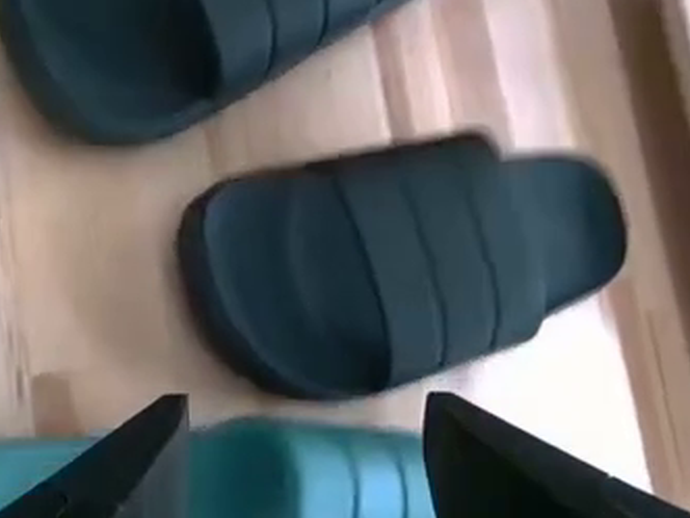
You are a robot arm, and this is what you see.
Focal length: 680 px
**Which one's nearer, the teal strap near 300,491 or point 435,65?**
teal strap near 300,491

**How far is point 179,252 beyond point 360,469 as seen from the camera? (in mm) Number only.**
40

**Give the depth of point 362,202 relative to the camera. (in mm) Number only.**
241

**From this vantage point, how far off is point 572,392? (in mm) Number only.**
368

**For this image, determine the depth of point 589,348. (in mm) Number only.**
383

**Work out how far point 158,7 is from the camera's viewpoint. (in mm) Number only.**
227

